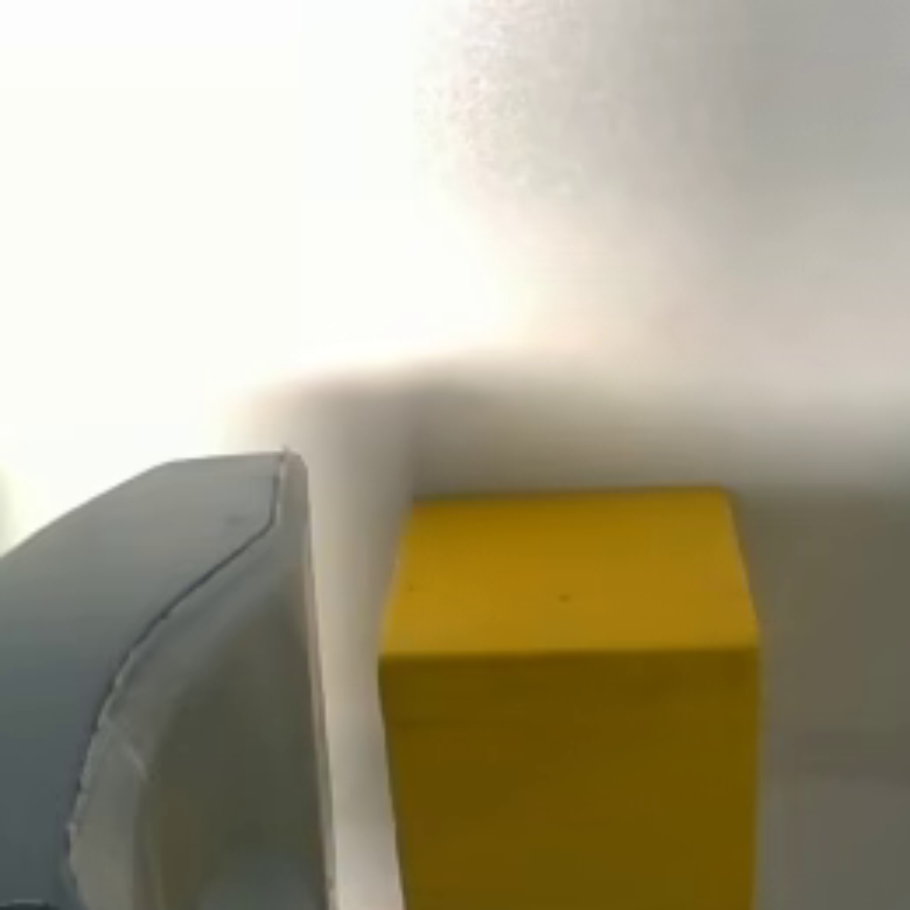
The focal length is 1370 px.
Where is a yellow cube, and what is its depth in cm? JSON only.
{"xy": [568, 645], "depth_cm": 14.2}
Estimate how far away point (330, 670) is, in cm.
19.6
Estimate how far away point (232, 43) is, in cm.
15.6
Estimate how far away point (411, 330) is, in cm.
16.9
